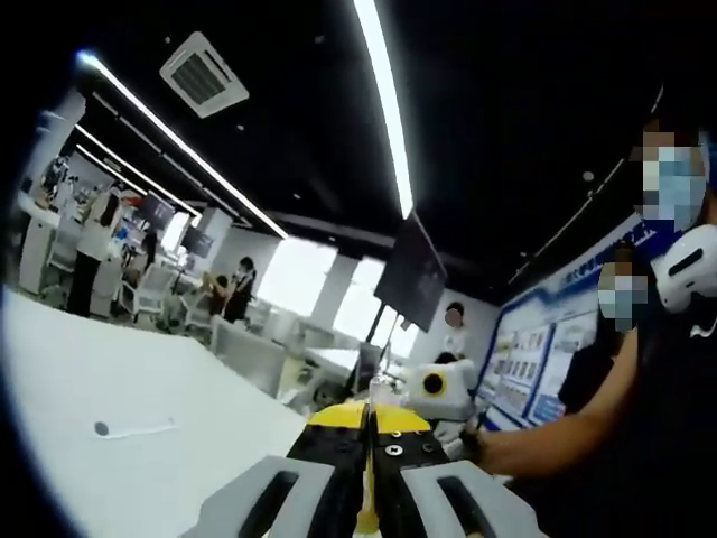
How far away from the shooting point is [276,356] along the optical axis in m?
1.008

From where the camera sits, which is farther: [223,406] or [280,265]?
[280,265]

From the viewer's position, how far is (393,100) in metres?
1.149

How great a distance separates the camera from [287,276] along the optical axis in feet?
16.997

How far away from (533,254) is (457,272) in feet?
4.775

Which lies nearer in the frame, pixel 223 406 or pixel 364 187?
pixel 223 406

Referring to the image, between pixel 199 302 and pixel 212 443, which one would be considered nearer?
pixel 212 443

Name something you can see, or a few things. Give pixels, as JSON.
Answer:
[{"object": "pouch", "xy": [366, 518]}, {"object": "white table", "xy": [123, 370]}]

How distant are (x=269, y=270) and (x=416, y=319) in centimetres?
497.3

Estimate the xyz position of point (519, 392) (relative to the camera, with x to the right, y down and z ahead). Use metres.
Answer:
(1.687, 1.137, 2.138)

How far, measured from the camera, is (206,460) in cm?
31.5

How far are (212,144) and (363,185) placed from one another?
8.086 feet

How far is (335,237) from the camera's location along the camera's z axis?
461.2cm

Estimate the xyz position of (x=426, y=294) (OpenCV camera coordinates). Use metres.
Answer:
(0.265, 0.007, 1.117)

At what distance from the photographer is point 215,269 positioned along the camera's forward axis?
5.302 metres

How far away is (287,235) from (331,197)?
2.310 metres

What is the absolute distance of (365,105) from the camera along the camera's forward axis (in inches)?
62.69

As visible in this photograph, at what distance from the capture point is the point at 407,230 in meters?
0.831
